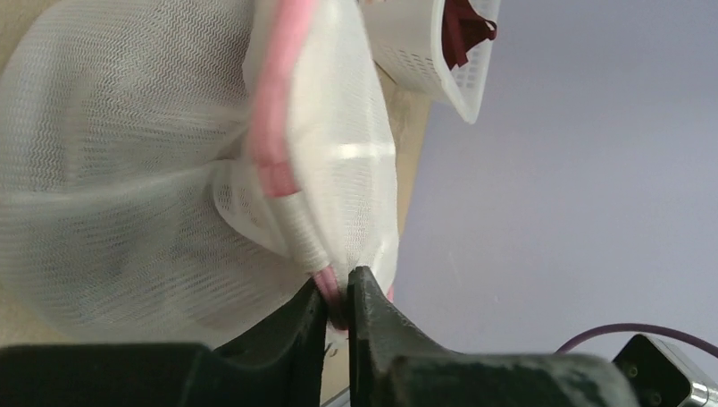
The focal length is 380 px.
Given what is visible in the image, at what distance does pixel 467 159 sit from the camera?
26.24 inches

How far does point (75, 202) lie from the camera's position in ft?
0.445

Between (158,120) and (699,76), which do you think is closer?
(158,120)

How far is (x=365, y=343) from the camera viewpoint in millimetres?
78

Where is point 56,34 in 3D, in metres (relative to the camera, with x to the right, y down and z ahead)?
(-0.107, -0.060, 0.137)

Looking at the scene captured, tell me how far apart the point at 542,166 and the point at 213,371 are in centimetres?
66.6

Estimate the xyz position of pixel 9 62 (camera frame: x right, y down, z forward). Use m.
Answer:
(-0.125, -0.050, 0.138)

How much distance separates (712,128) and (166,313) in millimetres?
726

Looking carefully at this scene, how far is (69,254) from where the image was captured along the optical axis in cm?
13.9

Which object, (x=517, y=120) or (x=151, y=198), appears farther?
(x=517, y=120)

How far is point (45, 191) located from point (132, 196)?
0.028 metres

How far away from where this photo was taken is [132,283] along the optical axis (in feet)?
0.477

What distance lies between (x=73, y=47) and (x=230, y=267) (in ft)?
0.310

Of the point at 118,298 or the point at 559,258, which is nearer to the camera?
the point at 118,298

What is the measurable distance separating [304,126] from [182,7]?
0.067 meters

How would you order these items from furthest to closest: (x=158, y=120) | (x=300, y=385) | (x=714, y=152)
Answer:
(x=714, y=152) → (x=158, y=120) → (x=300, y=385)

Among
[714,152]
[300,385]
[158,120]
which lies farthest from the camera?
[714,152]

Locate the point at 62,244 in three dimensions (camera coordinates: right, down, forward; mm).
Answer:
(-107, 15, 137)

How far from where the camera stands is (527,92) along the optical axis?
2.128 ft

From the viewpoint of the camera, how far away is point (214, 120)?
5.57 inches

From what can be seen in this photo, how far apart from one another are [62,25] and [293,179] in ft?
0.344

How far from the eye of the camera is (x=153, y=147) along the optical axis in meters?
0.139

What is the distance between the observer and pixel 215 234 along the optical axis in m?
0.143
